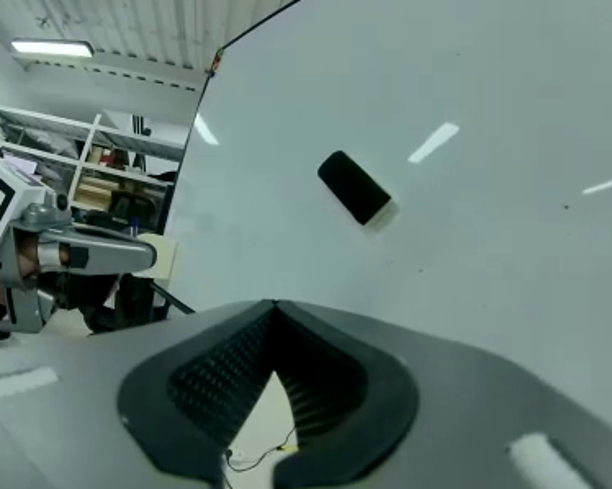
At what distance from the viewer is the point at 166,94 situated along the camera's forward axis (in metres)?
2.691

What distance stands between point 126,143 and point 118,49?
1246 millimetres

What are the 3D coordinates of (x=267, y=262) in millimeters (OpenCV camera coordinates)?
(-67, 33, 441)

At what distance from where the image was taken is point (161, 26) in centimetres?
162.5

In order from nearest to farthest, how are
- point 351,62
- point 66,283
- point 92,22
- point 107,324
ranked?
point 66,283 → point 351,62 → point 107,324 → point 92,22

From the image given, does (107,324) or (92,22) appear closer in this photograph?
(107,324)

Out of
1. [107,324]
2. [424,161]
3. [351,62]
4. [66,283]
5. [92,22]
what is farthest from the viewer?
[92,22]

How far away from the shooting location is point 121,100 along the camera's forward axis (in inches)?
98.54

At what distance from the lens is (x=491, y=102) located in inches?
9.88

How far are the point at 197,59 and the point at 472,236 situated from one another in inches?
128.29

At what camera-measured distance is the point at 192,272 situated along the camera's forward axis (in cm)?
57.9

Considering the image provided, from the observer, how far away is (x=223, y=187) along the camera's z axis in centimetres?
55.4

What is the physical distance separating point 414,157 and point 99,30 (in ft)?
11.529

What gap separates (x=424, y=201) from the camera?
0.302 meters

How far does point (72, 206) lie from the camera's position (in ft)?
6.118

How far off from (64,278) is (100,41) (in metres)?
3.552

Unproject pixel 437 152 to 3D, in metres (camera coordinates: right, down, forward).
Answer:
(0.177, -0.112, 0.294)

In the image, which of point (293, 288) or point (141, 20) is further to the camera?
point (141, 20)

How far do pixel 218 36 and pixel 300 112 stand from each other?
97.00 inches

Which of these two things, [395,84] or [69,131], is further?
[69,131]

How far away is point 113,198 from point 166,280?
3.238 ft

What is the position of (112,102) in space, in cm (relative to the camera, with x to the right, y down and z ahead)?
(-275.3, -186.3, 245.6)

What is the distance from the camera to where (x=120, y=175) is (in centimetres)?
203.7
